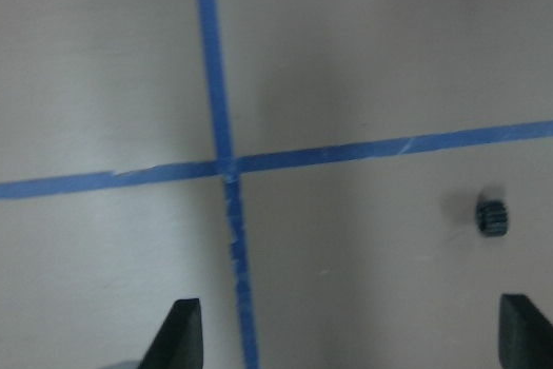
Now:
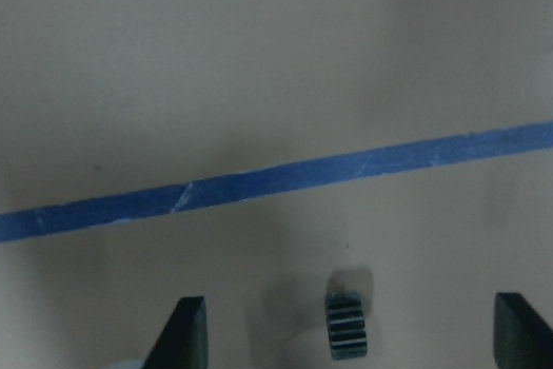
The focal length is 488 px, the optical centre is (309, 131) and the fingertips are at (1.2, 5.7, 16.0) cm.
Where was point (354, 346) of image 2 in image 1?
[499, 227]
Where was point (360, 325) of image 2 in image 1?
[504, 215]
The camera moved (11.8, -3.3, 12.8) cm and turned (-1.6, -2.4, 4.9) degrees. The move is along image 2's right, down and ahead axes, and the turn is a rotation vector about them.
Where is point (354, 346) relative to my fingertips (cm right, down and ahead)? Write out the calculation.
Match in image 1: (499, 227)
Lens distortion: small
Without the rotation = (499, 227) rotated by (1.6, 2.4, -4.9) degrees = (529, 197)
Shift in x = 529 - 354 = 175 px
Pixels from centre = 529 - 309 = 220 px
Depth = (focal length · move right - pixels from centre · move ahead) / shift = (488 · 11.8 - 220 · 12.8) / 175 = (5758.4 - 2816) / 175 = 2942.4 / 175 = 16.8 cm
Right of the camera = (x - centre x) · depth / focal length = (354 - 309) · 16.8 / 488 = 1.5 cm
Down from the camera = (y - centre y) · depth / focal length = (346 - 131) · 16.8 / 488 = 7.4 cm
From the fingertips = (right, down, depth) - fingertips = (1.5, 7.4, 16.8) - (1.2, 5.7, 16.0) = (0.3, 1.7, 0.8) cm
Between the fingers? maybe
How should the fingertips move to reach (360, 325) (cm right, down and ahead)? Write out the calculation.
Match in image 1: (504, 215)
Lens distortion: small
Without the rotation = (504, 215) rotated by (1.6, 2.4, -4.9) degrees = (533, 184)
Shift in x = 533 - 360 = 173 px
Pixels from centre = 533 - 309 = 224 px
Depth = (focal length · move right - pixels from centre · move ahead) / shift = (488 · 11.8 - 224 · 12.8) / 173 = (5758.4 - 2867.2) / 173 = 2891.2 / 173 = 16.7 cm
Right of the camera = (x - centre x) · depth / focal length = (360 - 309) · 16.7 / 488 = 1.7 cm
Down from the camera = (y - centre y) · depth / focal length = (325 - 131) · 16.7 / 488 = 6.6 cm
From the fingertips = (right, down, depth) - fingertips = (1.7, 6.6, 16.7) - (1.2, 5.7, 16.0) = (0.5, 0.9, 0.7) cm
Between the fingers? maybe
